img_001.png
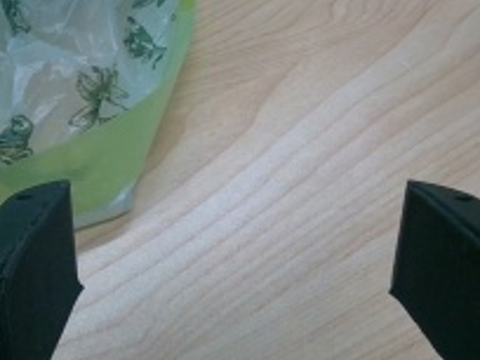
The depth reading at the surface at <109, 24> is 18cm.
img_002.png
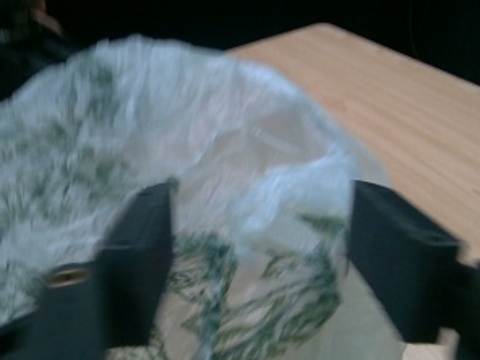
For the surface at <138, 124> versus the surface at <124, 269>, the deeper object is the surface at <138, 124>.
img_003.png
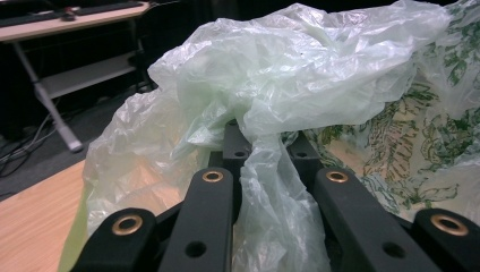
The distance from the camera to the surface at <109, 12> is 161cm.
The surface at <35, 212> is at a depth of 40cm.
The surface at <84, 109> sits 200cm from the camera.
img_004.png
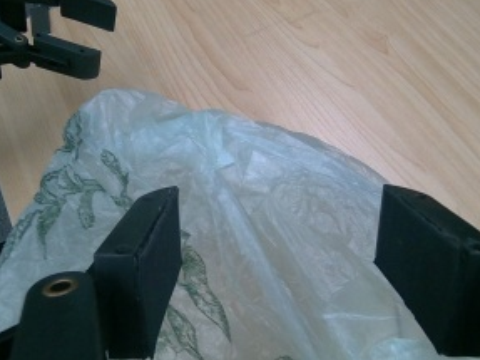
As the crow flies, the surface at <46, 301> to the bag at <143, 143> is 10cm.
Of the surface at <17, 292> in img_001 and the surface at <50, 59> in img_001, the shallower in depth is the surface at <17, 292> in img_001.
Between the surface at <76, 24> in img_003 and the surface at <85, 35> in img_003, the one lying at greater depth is the surface at <85, 35> in img_003.
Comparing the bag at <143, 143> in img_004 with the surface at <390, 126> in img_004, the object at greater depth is the surface at <390, 126> in img_004.
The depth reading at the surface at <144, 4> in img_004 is 44cm.
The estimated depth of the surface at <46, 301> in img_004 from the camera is 6cm.
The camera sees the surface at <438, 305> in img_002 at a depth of 7cm.
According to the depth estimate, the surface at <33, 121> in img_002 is 15cm from the camera.
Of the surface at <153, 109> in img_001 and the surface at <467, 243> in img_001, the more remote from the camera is the surface at <153, 109> in img_001.
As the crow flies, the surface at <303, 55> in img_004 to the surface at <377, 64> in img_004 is 8cm.
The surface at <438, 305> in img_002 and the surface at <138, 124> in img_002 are 13cm apart.
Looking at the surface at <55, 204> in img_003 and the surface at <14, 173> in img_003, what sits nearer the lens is the surface at <55, 204> in img_003.
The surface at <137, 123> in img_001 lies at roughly 18cm from the camera.
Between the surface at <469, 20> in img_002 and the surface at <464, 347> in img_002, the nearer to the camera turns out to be the surface at <464, 347> in img_002.
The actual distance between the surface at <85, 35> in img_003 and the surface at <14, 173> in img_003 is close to 105cm.
